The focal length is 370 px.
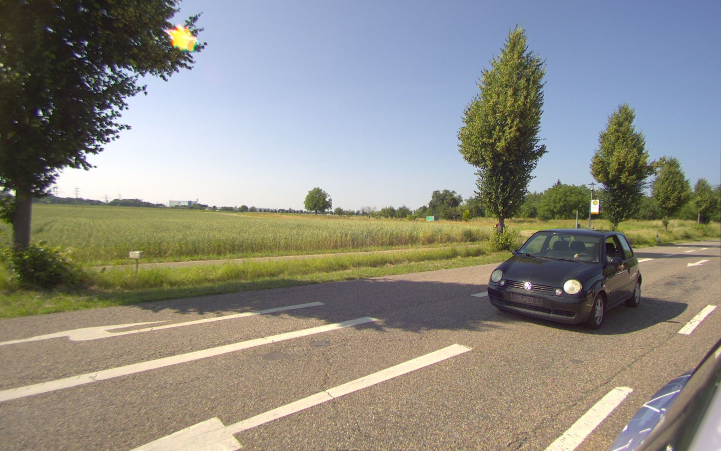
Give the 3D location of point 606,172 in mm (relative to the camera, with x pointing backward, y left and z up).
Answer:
(-31685, -21299, 4001)

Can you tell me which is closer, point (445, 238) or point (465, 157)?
point (465, 157)

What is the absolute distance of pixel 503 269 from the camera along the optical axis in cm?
619

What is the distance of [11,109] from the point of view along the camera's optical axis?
6.53m

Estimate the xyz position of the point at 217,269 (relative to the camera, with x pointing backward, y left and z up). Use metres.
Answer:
(-10.55, 3.90, -1.30)

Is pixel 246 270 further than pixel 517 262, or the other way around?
pixel 246 270

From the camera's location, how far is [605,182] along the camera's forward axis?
1262 inches

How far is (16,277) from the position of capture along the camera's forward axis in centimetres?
726

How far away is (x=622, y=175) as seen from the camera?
31630 millimetres

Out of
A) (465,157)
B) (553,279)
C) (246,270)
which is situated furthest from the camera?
(465,157)

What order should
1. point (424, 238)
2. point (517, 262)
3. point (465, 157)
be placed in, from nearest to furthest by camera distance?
point (517, 262)
point (465, 157)
point (424, 238)

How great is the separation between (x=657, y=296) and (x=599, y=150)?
96.8ft

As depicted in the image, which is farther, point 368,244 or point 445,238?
point 445,238

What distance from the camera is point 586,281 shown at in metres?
5.28

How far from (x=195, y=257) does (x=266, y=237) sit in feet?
12.1

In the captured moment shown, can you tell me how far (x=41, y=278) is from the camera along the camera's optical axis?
751cm

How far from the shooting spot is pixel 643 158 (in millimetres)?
30599

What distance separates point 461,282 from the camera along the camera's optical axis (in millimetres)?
9412

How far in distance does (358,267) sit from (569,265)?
775 cm

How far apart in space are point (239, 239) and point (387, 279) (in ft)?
28.3

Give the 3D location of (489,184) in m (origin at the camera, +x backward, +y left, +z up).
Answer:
(-19.97, -7.17, 1.88)

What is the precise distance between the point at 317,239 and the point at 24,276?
1226 centimetres

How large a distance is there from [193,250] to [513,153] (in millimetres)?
15416
